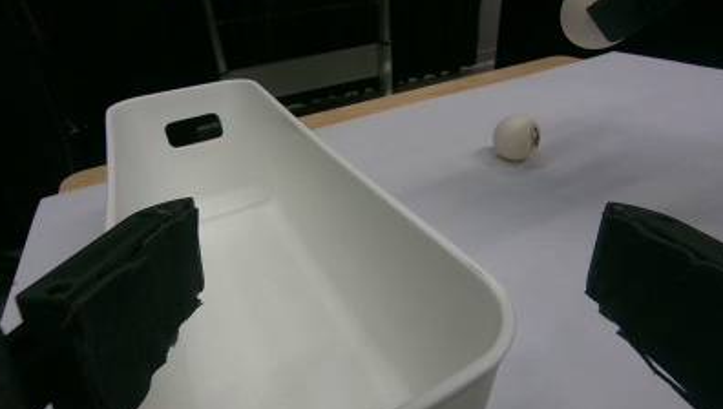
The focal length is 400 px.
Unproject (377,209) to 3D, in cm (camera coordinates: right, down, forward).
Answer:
(0.6, 0.2, 15.0)

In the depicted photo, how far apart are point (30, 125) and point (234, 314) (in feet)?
4.345

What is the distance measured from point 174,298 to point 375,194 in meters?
0.084

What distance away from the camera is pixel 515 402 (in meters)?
0.174

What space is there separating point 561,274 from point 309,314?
15.1 cm

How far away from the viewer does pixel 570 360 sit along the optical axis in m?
0.190

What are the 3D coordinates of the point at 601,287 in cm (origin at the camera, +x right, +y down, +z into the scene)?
(4.9, 1.7, 8.2)

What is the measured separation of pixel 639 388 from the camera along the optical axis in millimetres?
176

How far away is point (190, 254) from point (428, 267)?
7.4cm

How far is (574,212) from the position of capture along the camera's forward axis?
0.949 ft

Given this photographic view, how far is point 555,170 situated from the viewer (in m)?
0.343

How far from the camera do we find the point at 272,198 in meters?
0.318

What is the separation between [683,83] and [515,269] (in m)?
0.449

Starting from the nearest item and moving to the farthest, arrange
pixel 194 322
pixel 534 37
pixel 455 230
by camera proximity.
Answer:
1. pixel 194 322
2. pixel 455 230
3. pixel 534 37

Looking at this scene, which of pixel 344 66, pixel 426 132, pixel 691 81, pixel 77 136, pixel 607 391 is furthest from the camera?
pixel 344 66

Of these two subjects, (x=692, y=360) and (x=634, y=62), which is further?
(x=634, y=62)

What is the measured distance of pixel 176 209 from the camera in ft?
0.274

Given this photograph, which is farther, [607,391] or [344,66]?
[344,66]

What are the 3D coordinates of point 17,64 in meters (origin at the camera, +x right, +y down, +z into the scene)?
(-0.953, -0.387, 1.078)

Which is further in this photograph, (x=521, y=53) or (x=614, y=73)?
(x=521, y=53)

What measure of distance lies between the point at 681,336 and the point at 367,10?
2.479m

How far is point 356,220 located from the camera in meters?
0.172

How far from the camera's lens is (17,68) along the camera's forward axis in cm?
108.1
